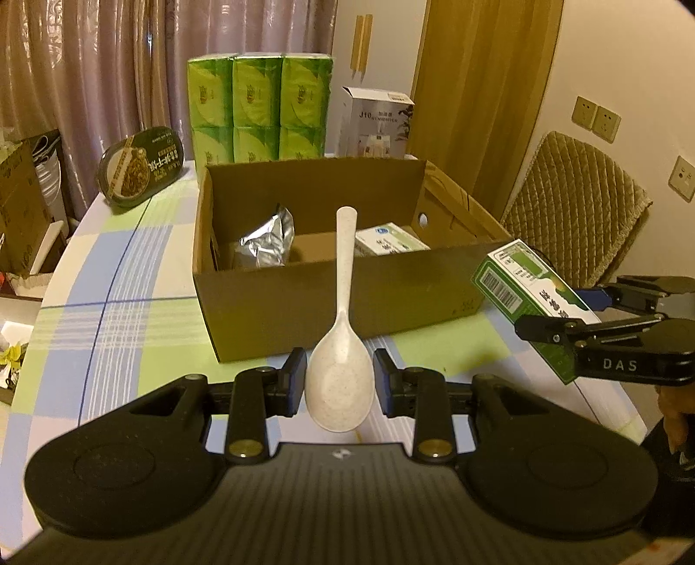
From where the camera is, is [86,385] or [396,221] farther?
[396,221]

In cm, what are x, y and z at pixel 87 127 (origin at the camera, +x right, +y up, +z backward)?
(-123.4, 72.2, -108.4)

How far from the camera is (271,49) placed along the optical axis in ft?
3.868

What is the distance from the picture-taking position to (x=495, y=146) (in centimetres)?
90.1

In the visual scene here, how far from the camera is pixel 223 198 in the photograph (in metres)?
0.412

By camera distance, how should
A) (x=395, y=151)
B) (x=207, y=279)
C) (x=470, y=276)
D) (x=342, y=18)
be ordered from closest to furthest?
(x=207, y=279) < (x=470, y=276) < (x=395, y=151) < (x=342, y=18)

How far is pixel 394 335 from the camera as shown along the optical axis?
0.377 meters

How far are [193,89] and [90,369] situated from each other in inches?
18.22

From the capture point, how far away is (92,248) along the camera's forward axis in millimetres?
419

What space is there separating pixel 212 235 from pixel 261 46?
4.269ft

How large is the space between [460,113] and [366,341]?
0.748 m

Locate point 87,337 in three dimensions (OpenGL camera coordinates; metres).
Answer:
(-0.316, -0.075, -0.305)

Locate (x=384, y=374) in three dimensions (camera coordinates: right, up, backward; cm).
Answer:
(1.6, -3.7, -11.8)

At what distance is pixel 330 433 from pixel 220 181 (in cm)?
33.2

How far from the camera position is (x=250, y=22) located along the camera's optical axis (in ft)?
3.474

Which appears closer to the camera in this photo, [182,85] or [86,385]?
[86,385]

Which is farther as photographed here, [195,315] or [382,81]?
[382,81]

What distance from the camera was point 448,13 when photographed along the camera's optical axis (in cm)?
57.7

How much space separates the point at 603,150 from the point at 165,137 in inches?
44.22

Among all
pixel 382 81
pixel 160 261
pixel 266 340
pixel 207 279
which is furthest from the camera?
pixel 382 81

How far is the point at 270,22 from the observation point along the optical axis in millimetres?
1093

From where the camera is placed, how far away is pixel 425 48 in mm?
640

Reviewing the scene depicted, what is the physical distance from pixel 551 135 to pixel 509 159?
0.634 ft
